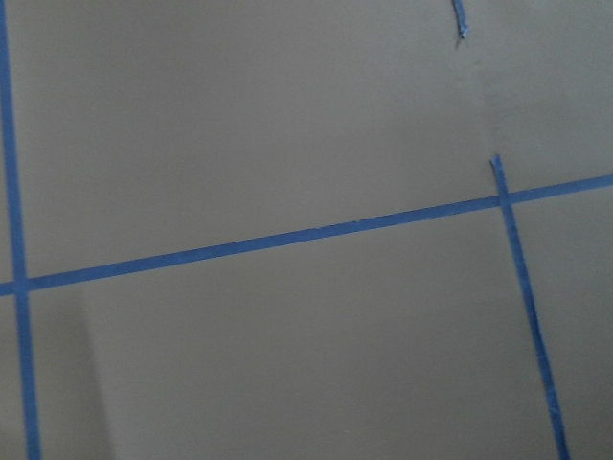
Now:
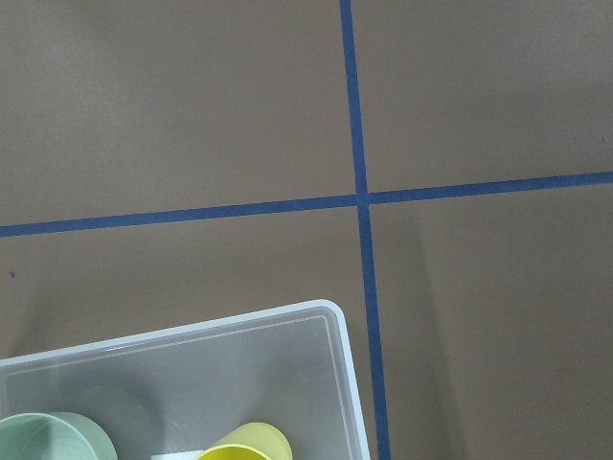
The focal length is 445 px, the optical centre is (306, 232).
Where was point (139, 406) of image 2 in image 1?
out of view
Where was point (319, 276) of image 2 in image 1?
out of view
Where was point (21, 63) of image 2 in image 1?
out of view
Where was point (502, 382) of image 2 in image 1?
out of view
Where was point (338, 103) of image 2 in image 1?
out of view
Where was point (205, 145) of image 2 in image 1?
out of view
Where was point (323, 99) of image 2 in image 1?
out of view
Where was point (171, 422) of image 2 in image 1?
out of view
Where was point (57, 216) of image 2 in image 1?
out of view
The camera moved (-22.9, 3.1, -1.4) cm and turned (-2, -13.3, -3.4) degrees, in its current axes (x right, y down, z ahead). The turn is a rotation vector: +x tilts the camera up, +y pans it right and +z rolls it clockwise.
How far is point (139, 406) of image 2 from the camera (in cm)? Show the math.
Match in image 1: out of view, so can't triangulate
Estimated depth ≈ 37.5 cm
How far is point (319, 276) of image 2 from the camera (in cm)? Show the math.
Match in image 1: out of view, so can't triangulate
Estimated depth ≈ 37.5 cm
